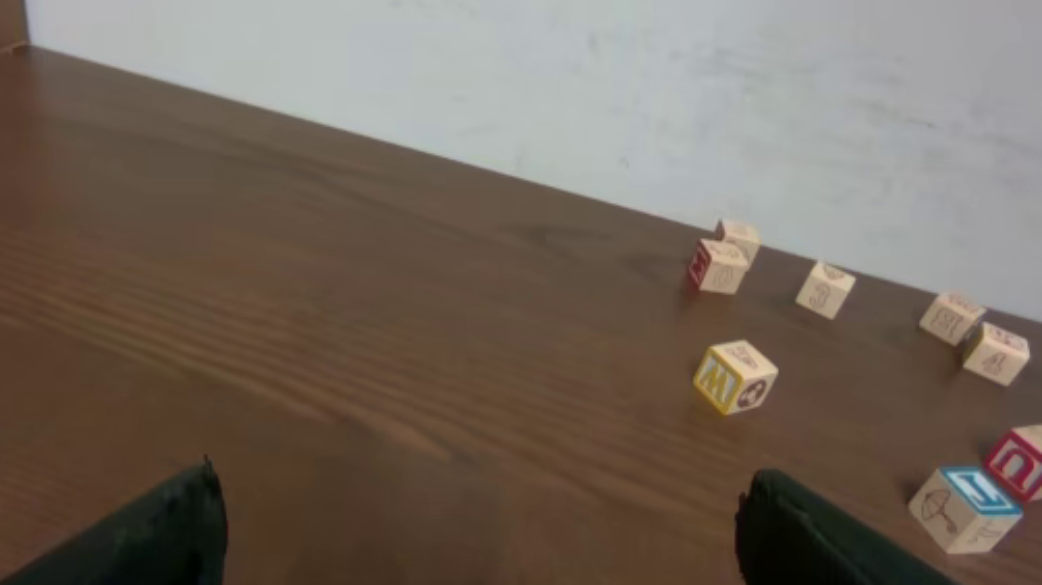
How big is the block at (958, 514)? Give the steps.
Actual span ≈ 4.0 cm
Edges: (934, 539), (991, 482)
Span in the image = sqrt((991 - 934)^2 + (539 - 482)^2) = 81 px
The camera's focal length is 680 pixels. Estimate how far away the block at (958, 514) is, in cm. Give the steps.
Depth = focal length * actual span / span in the image = 680 * 4.0 / 81 = 33.6 cm
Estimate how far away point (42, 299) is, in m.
0.360
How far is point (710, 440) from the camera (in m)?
0.375
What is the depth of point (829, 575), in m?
0.072
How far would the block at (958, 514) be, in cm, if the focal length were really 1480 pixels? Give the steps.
Depth = focal length * actual span / span in the image = 1480 * 4.0 / 81 = 73.1 cm
